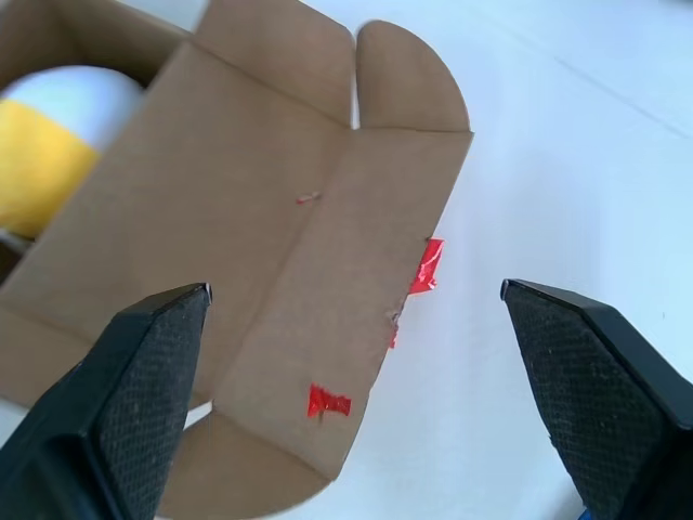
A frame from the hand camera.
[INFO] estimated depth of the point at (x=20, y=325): 156 millimeters.
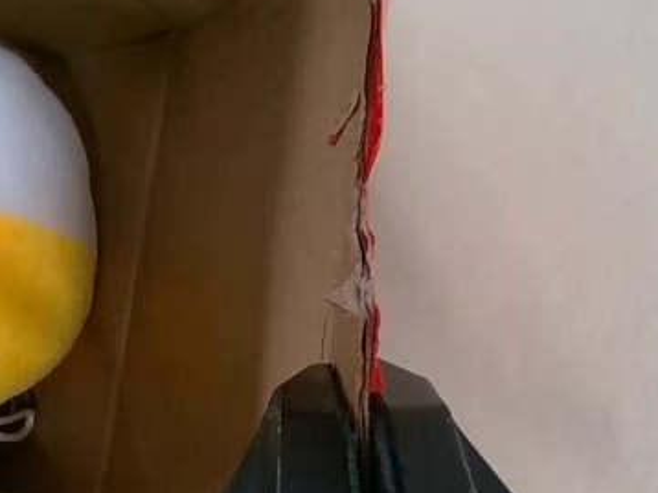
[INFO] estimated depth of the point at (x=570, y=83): 169 millimeters.
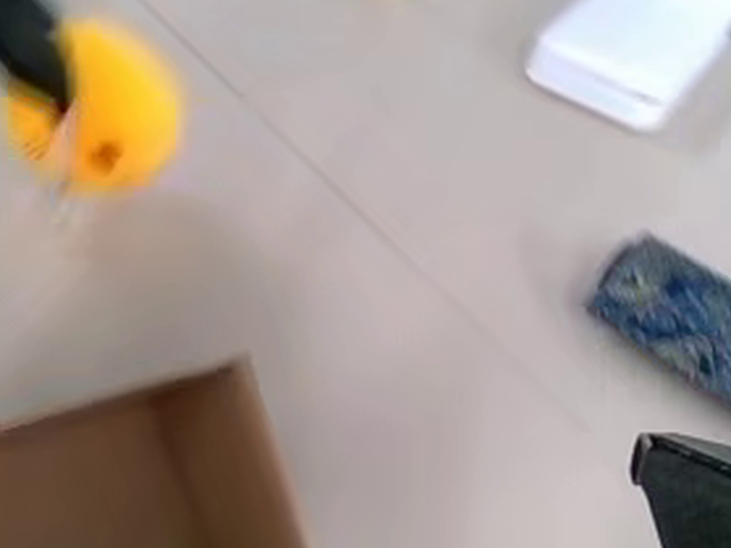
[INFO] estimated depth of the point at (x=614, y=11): 687 millimeters.
